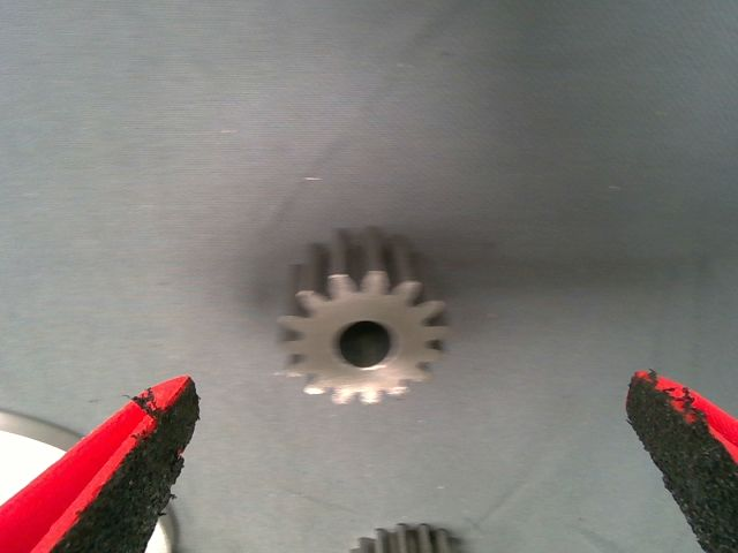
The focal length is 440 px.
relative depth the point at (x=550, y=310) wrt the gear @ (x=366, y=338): 1.0 in
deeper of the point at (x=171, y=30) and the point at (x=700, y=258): The point at (x=700, y=258)
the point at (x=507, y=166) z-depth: 4.6 in
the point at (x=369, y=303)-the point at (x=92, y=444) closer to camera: The point at (x=92, y=444)
